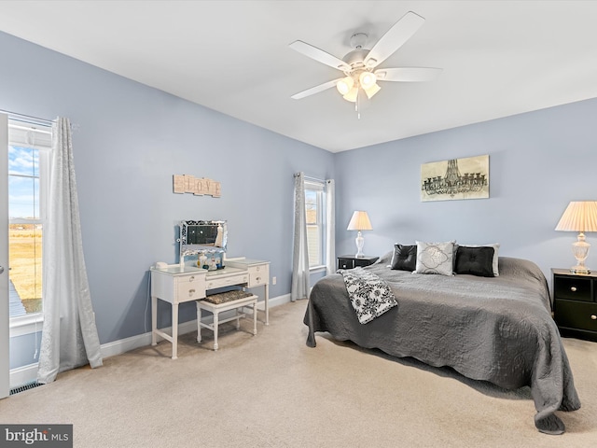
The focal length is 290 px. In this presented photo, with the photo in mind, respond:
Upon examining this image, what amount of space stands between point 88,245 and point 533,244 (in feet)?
16.0

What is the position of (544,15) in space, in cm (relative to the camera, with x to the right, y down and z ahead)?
(164, -139, 196)

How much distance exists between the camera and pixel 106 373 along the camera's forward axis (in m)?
2.35

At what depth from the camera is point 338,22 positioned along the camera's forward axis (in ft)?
6.64

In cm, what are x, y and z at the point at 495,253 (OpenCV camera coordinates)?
(227, 34, 338)

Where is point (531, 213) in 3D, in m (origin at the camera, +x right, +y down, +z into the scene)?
(2.89, -0.13, 3.66)

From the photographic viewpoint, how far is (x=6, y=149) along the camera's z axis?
2.06 m

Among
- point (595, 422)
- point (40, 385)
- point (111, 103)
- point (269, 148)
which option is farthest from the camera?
point (269, 148)

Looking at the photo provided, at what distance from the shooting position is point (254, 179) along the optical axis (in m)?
4.06

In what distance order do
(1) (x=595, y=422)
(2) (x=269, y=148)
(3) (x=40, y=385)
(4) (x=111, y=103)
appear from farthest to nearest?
(2) (x=269, y=148) → (4) (x=111, y=103) → (3) (x=40, y=385) → (1) (x=595, y=422)

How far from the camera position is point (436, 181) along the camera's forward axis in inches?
173

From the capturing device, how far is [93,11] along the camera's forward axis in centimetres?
194

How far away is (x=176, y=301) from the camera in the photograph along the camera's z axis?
2676 millimetres

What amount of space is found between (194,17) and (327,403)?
2.75 metres

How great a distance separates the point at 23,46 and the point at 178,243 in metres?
2.00

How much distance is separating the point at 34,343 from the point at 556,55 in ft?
15.8

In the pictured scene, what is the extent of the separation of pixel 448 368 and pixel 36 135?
3826 millimetres

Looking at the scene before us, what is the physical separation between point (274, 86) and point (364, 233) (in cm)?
304

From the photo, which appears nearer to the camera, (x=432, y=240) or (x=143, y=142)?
(x=143, y=142)

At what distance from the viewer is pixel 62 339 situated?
2.36 m

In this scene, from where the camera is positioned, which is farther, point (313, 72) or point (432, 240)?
point (432, 240)

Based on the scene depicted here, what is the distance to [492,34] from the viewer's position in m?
2.16

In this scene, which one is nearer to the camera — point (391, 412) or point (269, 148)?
point (391, 412)
